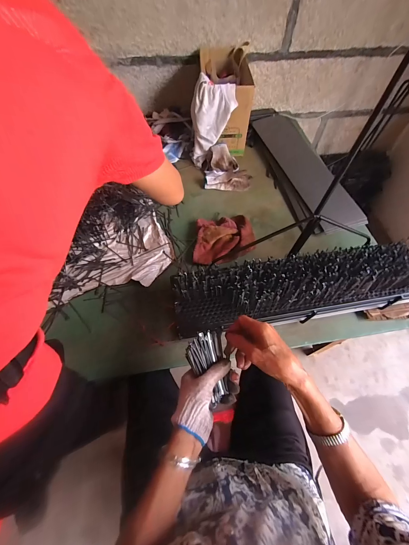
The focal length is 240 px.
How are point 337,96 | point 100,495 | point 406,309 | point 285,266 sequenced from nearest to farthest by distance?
1. point 285,266
2. point 406,309
3. point 100,495
4. point 337,96

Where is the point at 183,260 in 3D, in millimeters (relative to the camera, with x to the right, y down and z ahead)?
(-60, -34, 686)

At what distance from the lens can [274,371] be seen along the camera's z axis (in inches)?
14.13

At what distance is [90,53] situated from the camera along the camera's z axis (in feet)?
0.93

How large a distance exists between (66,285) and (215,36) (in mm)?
1002

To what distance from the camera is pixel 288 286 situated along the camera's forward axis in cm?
51.0

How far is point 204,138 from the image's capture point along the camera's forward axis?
0.85 metres

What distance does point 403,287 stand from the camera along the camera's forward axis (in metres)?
0.56

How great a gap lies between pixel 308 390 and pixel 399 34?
1378 millimetres

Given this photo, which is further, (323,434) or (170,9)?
(170,9)

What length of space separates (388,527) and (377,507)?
0.06 m

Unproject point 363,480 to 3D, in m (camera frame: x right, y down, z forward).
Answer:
(0.227, 0.297, 0.338)

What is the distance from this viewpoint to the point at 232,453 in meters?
0.55

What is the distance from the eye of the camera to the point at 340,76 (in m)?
1.04

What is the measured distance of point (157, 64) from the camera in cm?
89.7

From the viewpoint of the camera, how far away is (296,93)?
107.0 cm

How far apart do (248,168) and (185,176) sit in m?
0.25

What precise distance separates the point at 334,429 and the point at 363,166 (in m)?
1.40

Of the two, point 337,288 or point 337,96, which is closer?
point 337,288

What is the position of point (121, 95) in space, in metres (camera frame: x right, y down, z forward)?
(-0.117, -0.250, 0.333)

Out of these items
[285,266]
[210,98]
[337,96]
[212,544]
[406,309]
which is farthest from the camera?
[337,96]

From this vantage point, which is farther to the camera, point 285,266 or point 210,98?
point 210,98

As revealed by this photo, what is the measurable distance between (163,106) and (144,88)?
0.10m
